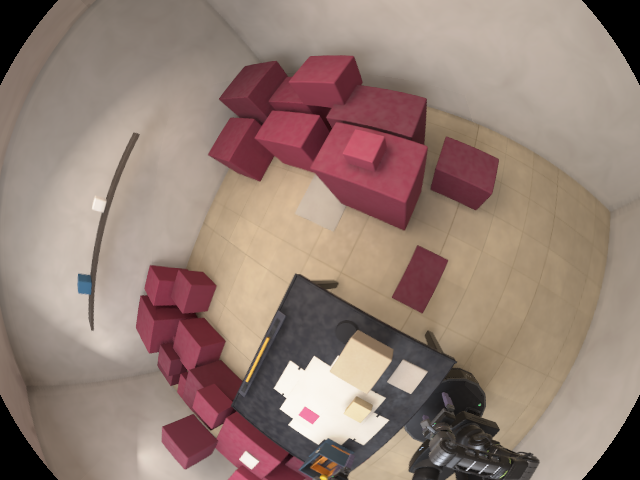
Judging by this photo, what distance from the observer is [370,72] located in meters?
1.477

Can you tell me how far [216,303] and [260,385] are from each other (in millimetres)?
1253

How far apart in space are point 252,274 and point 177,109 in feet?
5.762

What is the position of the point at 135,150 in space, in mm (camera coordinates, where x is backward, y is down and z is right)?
(-1269, -787, -1623)

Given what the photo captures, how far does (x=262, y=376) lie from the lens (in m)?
1.041

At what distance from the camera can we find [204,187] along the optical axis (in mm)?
2122

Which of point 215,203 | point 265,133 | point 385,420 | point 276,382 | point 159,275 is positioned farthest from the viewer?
point 215,203

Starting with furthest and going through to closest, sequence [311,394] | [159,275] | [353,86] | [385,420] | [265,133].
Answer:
[159,275] → [265,133] → [353,86] → [311,394] → [385,420]

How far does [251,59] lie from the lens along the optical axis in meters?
1.717

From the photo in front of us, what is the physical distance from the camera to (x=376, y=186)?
97.2 centimetres

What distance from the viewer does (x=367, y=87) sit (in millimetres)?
1114

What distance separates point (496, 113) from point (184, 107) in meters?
2.742

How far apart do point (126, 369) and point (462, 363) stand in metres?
3.919

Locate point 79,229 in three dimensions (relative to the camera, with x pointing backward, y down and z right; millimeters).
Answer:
(-1008, -92, -2105)

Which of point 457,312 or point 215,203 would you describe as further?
point 215,203

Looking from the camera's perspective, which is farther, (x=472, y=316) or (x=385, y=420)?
(x=472, y=316)

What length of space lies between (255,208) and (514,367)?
270.4 cm

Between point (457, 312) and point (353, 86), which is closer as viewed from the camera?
point (353, 86)

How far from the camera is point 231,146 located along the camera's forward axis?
64.89 inches

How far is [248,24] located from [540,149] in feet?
9.515

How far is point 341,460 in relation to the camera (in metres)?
0.674

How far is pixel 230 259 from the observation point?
2.036 m

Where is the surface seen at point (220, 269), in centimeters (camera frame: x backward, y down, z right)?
(-207.1, 31.0, -104.6)
